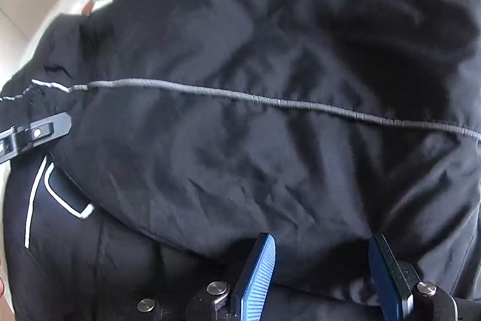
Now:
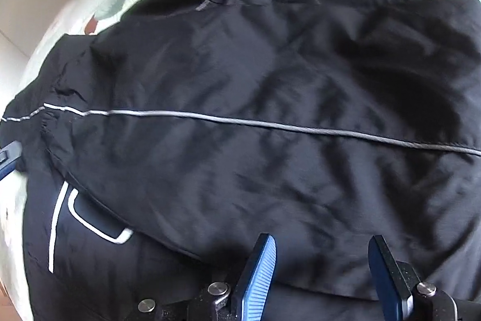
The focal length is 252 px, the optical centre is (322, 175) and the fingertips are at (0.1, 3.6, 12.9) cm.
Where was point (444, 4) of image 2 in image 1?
out of view
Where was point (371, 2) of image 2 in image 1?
out of view
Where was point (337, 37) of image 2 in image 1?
[321, 9]
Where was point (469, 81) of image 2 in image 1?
[463, 53]
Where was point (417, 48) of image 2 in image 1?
[406, 19]
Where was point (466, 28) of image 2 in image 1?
out of view
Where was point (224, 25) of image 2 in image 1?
out of view
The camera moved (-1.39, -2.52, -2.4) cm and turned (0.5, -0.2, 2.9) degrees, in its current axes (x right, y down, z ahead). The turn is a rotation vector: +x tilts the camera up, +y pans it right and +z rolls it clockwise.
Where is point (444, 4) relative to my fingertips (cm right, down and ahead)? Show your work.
Match in image 1: out of view, so can't triangulate
Depth by eye ~ 15.9 cm
Right of the camera ~ 10.4 cm
Down from the camera ~ -14.5 cm
From the fingertips = (right, down, depth) - fingertips = (10.4, -14.5, 15.9) - (0.1, 3.6, 12.9) = (10.3, -18.1, 3.0) cm
Between the fingers? no
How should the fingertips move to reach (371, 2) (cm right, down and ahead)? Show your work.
Match in image 1: out of view, so can't triangulate
Depth by eye ~ 18.4 cm
Right of the camera ~ 4.5 cm
Down from the camera ~ -15.5 cm
From the fingertips = (right, down, depth) - fingertips = (4.5, -15.5, 18.4) - (0.1, 3.6, 12.9) = (4.4, -19.1, 5.5) cm
Between the fingers? no
